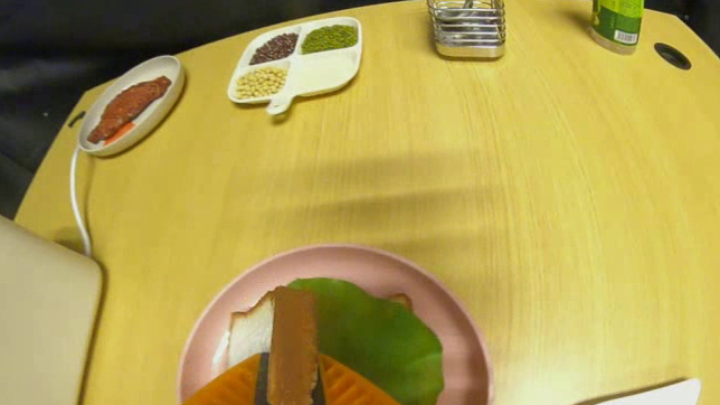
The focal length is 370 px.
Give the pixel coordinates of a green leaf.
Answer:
(380, 333)

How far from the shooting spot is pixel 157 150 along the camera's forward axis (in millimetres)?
394

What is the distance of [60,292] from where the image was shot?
232mm

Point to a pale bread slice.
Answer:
[249,331]

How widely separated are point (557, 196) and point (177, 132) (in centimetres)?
40.9

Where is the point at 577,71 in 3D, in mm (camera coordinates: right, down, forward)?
(225, -150, 299)

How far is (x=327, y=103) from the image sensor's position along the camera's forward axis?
354 mm

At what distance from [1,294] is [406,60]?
45.2cm

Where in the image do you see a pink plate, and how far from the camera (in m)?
(464,336), 0.184 m

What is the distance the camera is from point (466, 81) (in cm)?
32.3

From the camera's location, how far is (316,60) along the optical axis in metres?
0.374

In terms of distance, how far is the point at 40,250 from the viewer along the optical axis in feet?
0.726

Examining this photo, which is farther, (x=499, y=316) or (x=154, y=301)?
(x=154, y=301)

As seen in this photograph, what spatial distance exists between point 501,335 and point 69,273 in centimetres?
35.0

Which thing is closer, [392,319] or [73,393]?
[392,319]

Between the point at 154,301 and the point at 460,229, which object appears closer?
the point at 460,229

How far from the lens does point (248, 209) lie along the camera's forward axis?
30.4cm

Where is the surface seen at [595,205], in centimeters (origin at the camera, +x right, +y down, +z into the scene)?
(17.3, 0.0, 22.8)

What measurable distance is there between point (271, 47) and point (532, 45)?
1.045ft

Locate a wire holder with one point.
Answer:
(466, 8)

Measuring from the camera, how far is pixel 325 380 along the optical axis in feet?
0.383

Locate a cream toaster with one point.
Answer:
[6,316]
